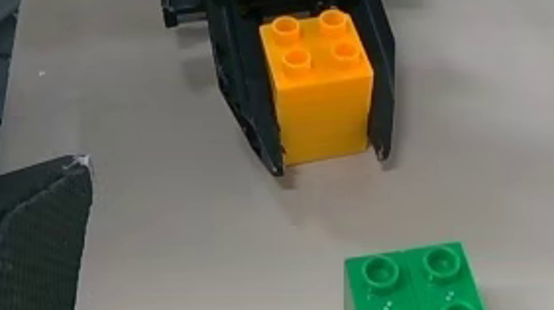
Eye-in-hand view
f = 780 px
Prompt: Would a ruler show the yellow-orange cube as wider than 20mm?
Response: yes

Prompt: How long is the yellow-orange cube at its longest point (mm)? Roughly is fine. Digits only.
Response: 46

